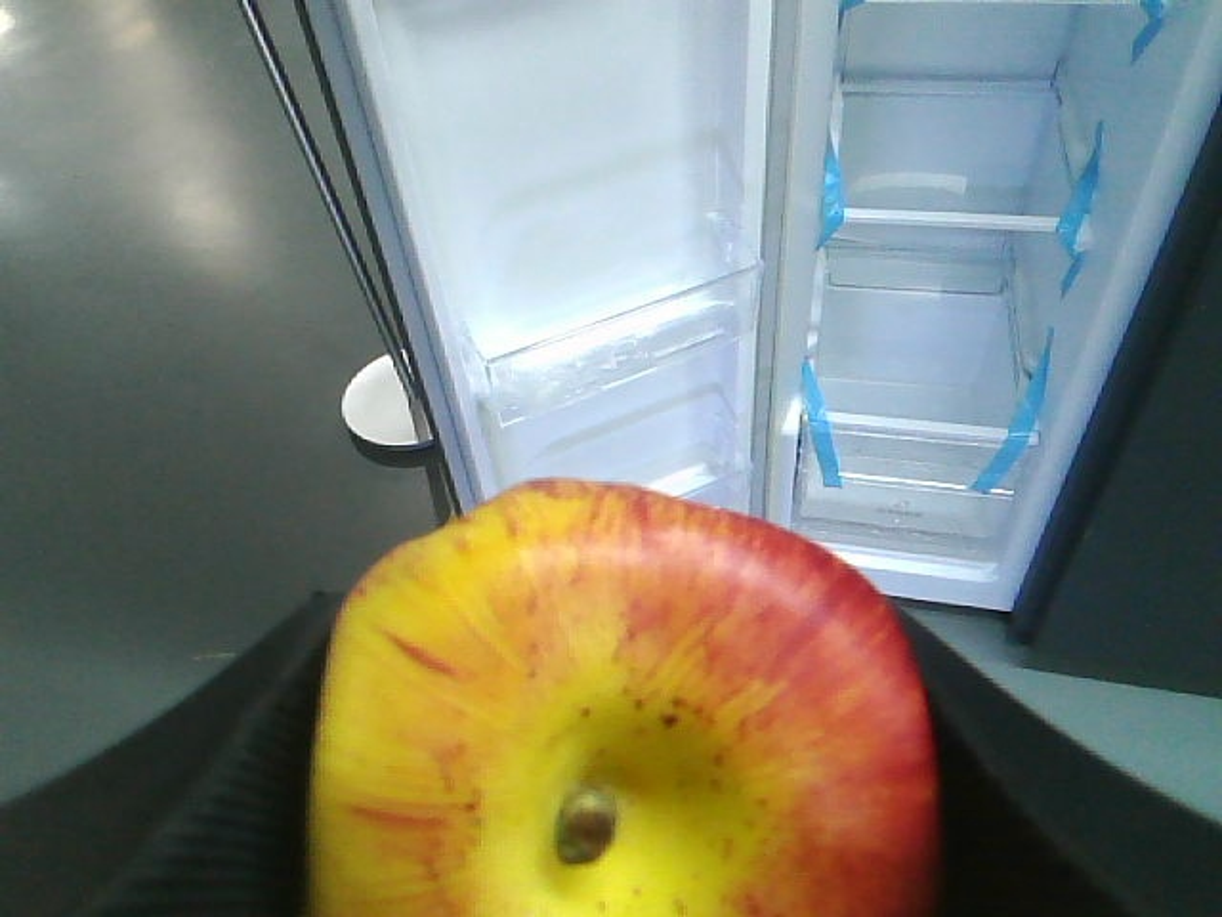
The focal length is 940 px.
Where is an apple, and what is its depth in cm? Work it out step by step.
Position in the image: (623, 705)
Edge pixels: (321, 699), (925, 699)
Size in pixels = 925 - 321 = 604 px
Actual size ≈ 5.7 cm
Depth = focal length × actual size / size in pixels = 940 × 5.7 / 604 = 8.9 cm
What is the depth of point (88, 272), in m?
2.318
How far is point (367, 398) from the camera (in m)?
1.855
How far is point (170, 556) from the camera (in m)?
1.661
